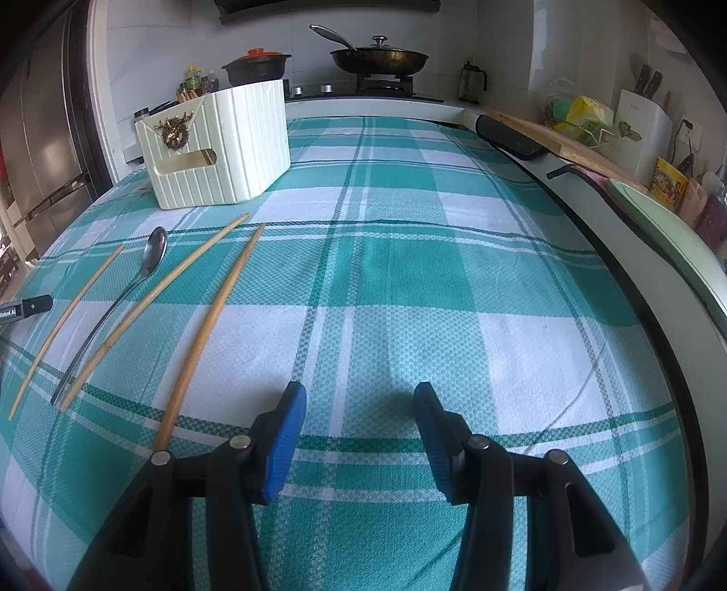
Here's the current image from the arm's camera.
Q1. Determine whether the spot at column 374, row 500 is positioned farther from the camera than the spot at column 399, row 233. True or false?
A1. False.

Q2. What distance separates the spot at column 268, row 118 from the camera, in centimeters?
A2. 23.5

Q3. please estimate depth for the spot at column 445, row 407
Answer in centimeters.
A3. 12.0

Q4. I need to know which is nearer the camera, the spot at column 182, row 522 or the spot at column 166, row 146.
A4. spot at column 182, row 522

